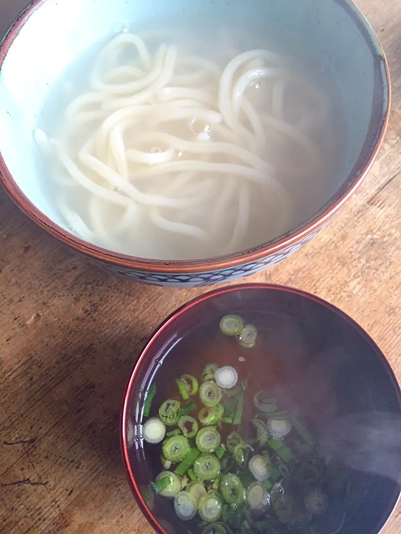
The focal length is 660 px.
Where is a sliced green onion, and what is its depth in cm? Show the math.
Pixel: (149, 400)
Edges: (145, 416), (153, 382)
Size in pixels = √((153 - 145)² + (416 - 382)²) = 35 px
True size ≈ 1.5 cm
Distance = focal length × true size / size in pixels = 660 × 1.5 / 35 = 28.3 cm
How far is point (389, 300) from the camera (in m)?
0.300
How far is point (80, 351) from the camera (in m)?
0.292
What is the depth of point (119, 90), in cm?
32.3
